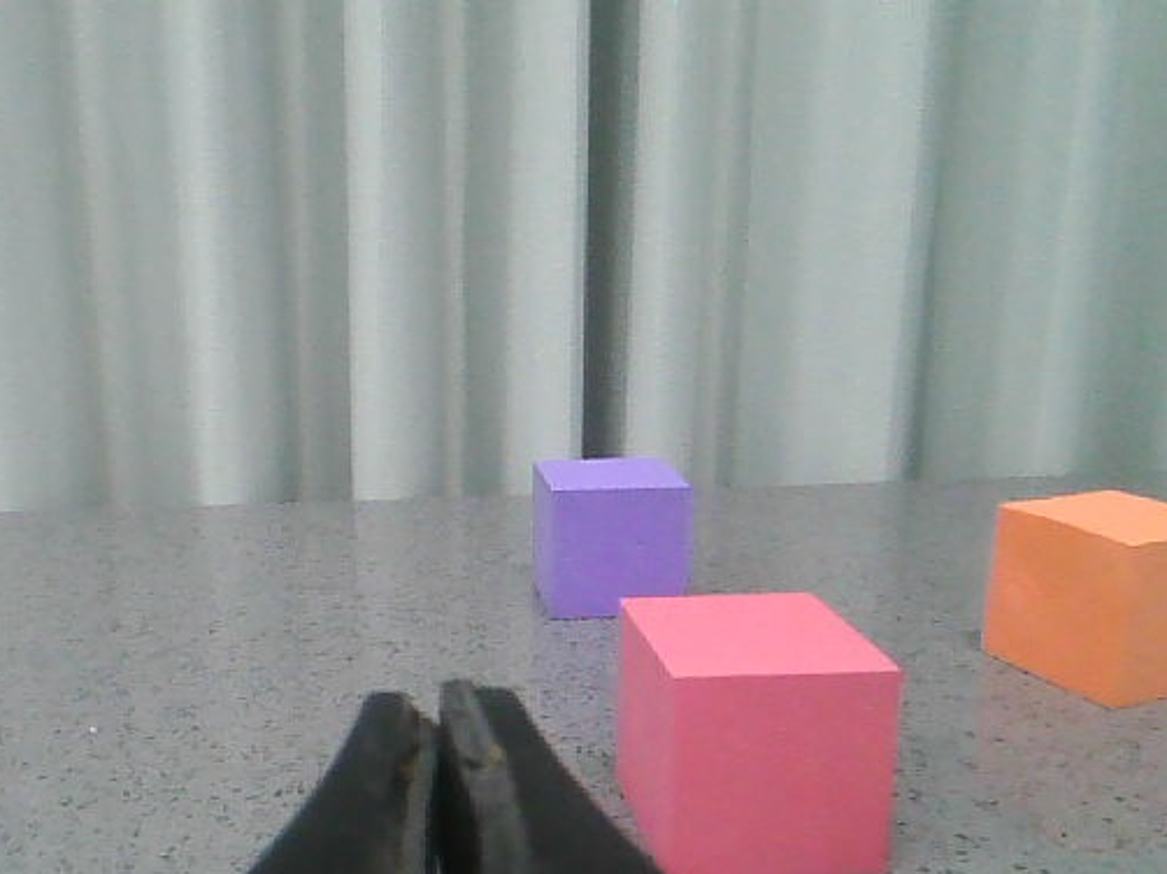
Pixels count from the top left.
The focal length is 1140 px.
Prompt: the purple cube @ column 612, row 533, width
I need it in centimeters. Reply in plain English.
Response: The purple cube @ column 612, row 533 measures 7.2 cm across.

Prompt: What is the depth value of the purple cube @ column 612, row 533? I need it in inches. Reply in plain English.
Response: Along the camera's viewing axis, the purple cube @ column 612, row 533 is 19.7 in out.

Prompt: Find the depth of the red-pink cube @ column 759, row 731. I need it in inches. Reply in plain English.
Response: From the viewpoint of this photo, the red-pink cube @ column 759, row 731 is 11.8 in away.

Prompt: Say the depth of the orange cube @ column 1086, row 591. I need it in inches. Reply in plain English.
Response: The orange cube @ column 1086, row 591 is at a depth of 16.5 in.

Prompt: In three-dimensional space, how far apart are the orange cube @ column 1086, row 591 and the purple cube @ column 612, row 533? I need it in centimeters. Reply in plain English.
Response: The distance separating the orange cube @ column 1086, row 591 and the purple cube @ column 612, row 533 is roughly 18.0 cm.

